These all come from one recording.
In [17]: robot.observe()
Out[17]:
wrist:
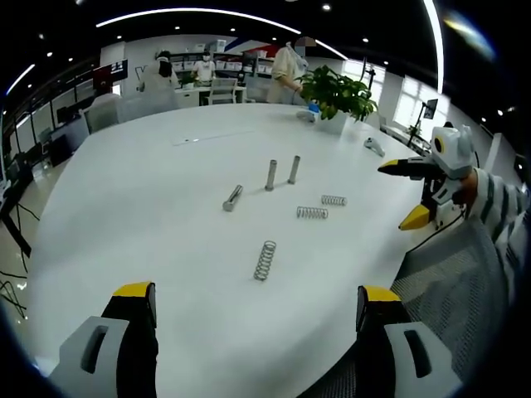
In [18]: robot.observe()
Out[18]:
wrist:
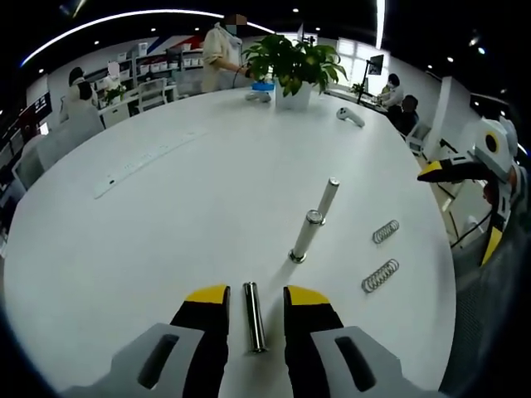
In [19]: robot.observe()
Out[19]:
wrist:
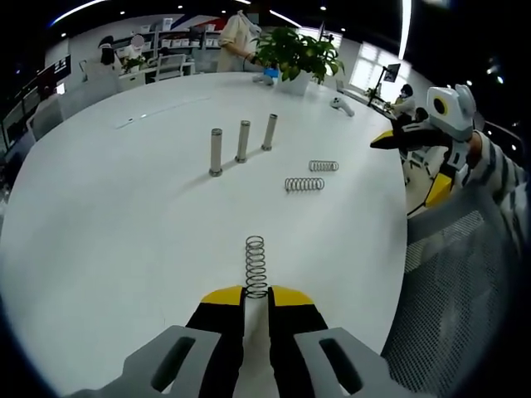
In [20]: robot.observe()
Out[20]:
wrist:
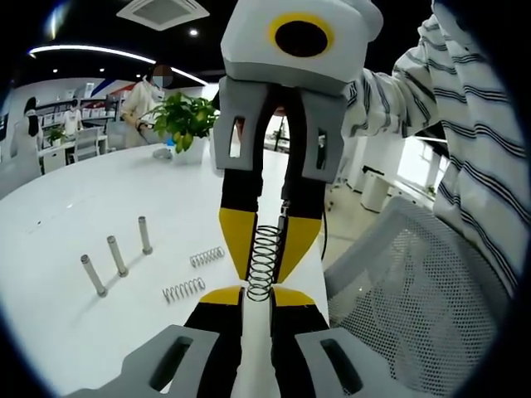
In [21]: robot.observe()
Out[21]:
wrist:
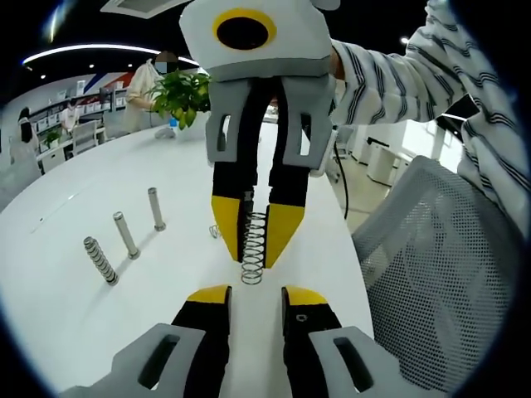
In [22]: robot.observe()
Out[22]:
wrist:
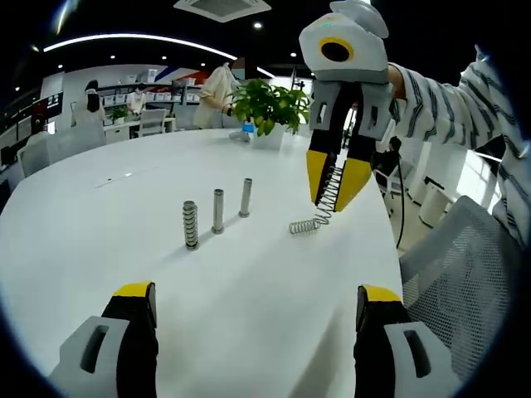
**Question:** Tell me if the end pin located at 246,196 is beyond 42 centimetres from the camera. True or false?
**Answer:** False.

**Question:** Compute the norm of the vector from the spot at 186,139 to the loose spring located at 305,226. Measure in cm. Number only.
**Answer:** 76.5

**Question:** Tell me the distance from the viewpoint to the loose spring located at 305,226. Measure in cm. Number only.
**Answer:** 25.7

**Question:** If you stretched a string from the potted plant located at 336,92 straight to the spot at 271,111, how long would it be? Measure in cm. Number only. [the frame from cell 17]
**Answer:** 44.8

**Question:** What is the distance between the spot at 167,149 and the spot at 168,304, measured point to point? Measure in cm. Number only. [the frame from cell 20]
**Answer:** 81.6

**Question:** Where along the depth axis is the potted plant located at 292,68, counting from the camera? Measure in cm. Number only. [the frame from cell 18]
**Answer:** 46.1

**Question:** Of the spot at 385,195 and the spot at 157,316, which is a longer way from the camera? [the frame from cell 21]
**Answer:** spot at 385,195

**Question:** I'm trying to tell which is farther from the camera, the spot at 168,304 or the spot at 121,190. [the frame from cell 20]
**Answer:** spot at 121,190

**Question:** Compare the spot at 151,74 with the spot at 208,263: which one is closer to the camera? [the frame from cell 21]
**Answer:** spot at 208,263

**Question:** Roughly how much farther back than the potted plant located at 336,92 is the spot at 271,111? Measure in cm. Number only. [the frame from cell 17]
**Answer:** 34.9

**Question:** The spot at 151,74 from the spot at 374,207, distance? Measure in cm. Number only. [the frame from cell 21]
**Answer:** 299.3

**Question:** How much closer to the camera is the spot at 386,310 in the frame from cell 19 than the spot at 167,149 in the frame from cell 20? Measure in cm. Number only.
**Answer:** 64.0

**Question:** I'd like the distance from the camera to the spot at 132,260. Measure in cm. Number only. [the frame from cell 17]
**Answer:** 17.7

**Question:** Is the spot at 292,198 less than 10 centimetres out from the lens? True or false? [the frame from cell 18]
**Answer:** False.

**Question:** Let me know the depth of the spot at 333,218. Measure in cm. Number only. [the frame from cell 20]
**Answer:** 255.3

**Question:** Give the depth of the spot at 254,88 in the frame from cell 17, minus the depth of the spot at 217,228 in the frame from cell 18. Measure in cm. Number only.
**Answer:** 201.4

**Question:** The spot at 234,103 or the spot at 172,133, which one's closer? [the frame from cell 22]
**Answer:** spot at 234,103

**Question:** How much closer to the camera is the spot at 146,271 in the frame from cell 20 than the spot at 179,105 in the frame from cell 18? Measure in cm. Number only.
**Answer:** 49.9

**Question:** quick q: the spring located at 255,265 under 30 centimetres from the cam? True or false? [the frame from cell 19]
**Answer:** True.

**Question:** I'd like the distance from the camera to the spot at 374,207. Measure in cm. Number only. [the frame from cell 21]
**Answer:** 212.6

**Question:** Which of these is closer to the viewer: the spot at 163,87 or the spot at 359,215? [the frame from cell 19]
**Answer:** spot at 359,215

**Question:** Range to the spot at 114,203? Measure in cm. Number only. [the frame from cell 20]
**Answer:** 31.1

